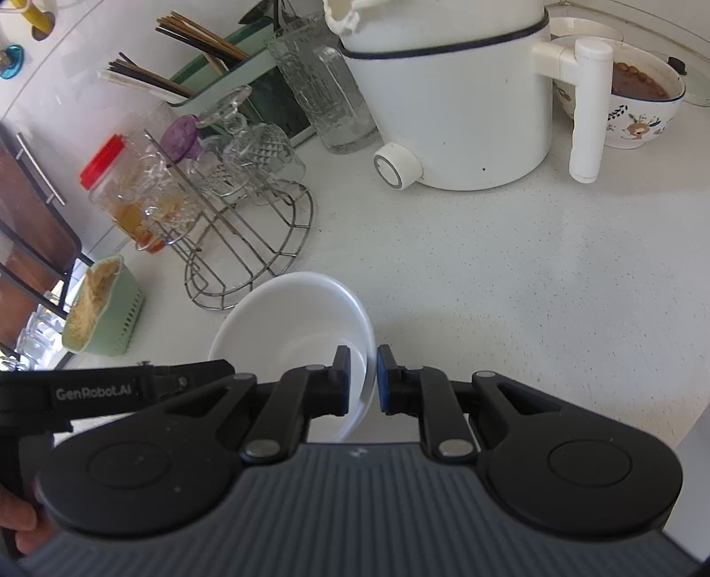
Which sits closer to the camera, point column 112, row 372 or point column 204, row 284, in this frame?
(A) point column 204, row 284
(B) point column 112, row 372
B
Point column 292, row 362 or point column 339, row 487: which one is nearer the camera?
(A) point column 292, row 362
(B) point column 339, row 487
B
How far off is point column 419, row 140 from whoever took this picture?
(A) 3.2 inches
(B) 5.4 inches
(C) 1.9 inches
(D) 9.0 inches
D
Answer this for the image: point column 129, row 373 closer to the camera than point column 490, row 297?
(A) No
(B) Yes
B
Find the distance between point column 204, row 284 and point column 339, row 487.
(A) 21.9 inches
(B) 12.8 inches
B
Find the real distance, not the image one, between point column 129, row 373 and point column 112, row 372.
0.3 inches
